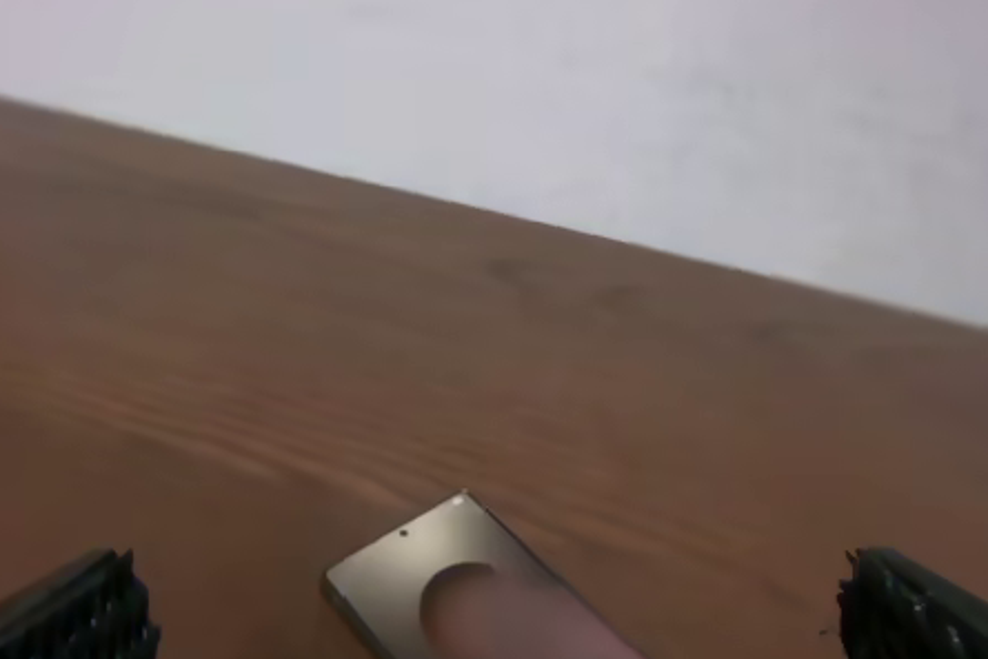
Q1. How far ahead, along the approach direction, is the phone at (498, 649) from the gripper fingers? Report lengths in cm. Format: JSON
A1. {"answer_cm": 11.5}

